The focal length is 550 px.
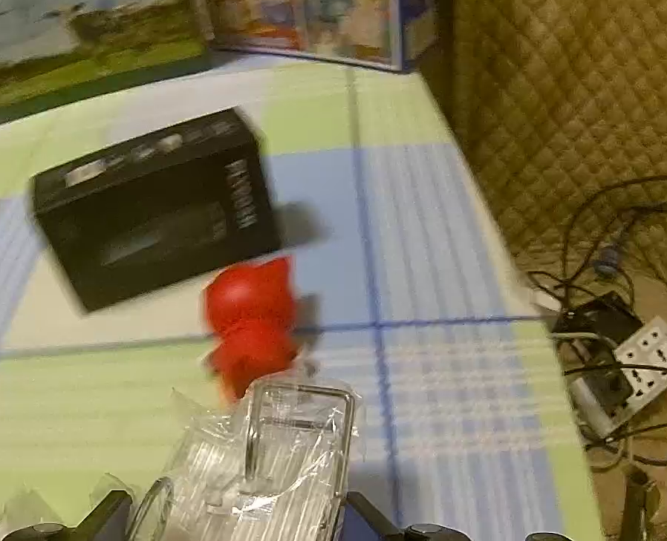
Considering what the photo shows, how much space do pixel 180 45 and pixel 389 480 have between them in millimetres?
463

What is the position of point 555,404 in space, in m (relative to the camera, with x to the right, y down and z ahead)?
(0.110, 0.060, 0.249)

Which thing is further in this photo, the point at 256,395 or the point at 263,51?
the point at 263,51

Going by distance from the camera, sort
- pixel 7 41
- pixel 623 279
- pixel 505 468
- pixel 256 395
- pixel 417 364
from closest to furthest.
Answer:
pixel 256 395 → pixel 505 468 → pixel 417 364 → pixel 7 41 → pixel 623 279

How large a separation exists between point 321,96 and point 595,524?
397mm

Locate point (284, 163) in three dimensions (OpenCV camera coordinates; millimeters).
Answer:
(-34, -79, 403)

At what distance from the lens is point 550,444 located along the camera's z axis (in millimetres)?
234

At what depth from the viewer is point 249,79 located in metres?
0.52

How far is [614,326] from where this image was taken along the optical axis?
649 millimetres

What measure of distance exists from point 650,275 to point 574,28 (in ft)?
1.32

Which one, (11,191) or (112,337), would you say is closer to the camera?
(112,337)

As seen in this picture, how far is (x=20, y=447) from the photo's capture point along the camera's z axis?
23.9cm

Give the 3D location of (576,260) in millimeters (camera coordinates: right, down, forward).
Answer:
(345, -26, 734)

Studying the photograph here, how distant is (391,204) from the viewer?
36.2cm

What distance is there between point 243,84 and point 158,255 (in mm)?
270

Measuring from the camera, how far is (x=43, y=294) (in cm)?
31.9

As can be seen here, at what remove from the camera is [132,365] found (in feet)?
0.91

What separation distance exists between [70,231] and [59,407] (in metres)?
0.09

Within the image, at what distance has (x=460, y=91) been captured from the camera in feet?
1.96

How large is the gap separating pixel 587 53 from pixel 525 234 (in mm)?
263

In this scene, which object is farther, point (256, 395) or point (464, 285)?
point (464, 285)

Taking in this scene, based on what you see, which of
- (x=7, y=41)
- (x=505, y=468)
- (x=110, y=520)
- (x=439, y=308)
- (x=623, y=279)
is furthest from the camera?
(x=623, y=279)

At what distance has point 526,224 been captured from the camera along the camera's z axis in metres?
0.72
